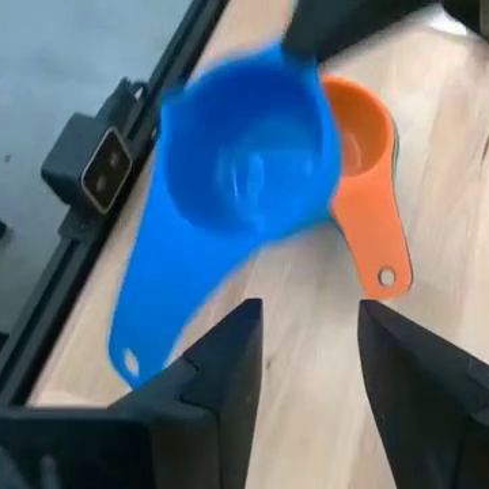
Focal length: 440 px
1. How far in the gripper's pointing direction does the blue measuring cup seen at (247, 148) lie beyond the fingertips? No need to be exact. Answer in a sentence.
In the pointing direction, the distance still to close between the jaws and the blue measuring cup seen at (247, 148) is 2 in.
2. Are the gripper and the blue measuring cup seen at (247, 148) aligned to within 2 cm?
No.
